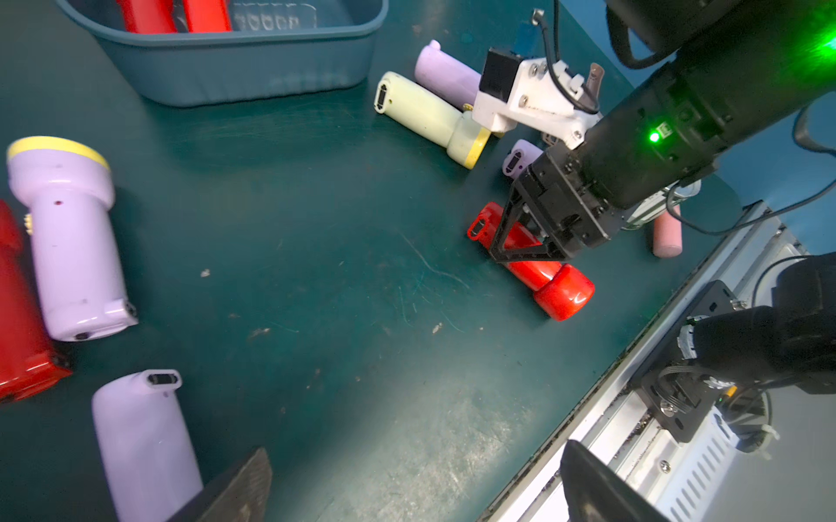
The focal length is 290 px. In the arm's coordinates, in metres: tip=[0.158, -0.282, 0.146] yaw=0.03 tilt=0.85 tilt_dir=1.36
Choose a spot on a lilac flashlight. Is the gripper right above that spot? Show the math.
Lilac flashlight: at (71, 299)
Where the gripper would land: (367, 409)
Error right in the picture: about -0.173 m
Error up in the picture: about 0.058 m
Picture right, in the arm's axes = (cos(yaw), sin(yaw)) = (cos(0.03), sin(0.03)) = (1.000, 0.030)
Picture up, in the arm's axes = (-sin(yaw), cos(yaw)) = (-0.030, 1.000)
Move = error right * picture right + error up * picture up = -0.173 * (1.000, 0.030) + 0.058 * (-0.030, 1.000) = (-0.175, 0.053) m
Goal = tip + move = (0.158, -0.282) + (-0.175, 0.053) = (-0.017, -0.229) m
Distance to move = sqrt((-0.175)^2 + 0.053^2) = 0.183 m
Lined up (within 0.02 m)? 0.183 >= 0.02, so no
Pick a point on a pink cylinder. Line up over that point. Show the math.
Pink cylinder: at (445, 77)
Where the gripper would land: (367, 409)
Error right in the picture: about 0.064 m
Error up in the picture: about 0.304 m
Picture right, in the arm's axes = (cos(yaw), sin(yaw)) = (cos(0.03), sin(0.03)) = (1.000, 0.030)
Picture up, in the arm's axes = (-sin(yaw), cos(yaw)) = (-0.030, 1.000)
Move = error right * picture right + error up * picture up = 0.064 * (1.000, 0.030) + 0.304 * (-0.030, 1.000) = (0.055, 0.306) m
Goal = tip + move = (0.158, -0.282) + (0.055, 0.306) = (0.213, 0.024) m
Distance to move = sqrt(0.055^2 + 0.306^2) = 0.311 m
Already lined up (within 0.02 m)? 0.311 >= 0.02, so no
